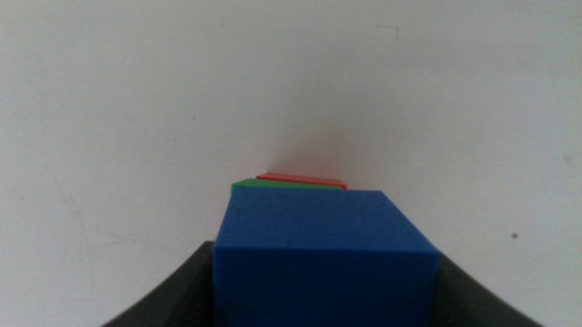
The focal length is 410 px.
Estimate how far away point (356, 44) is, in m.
0.272
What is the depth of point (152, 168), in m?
0.276
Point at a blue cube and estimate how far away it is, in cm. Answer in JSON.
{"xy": [326, 262], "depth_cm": 10.3}
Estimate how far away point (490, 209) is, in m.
0.265
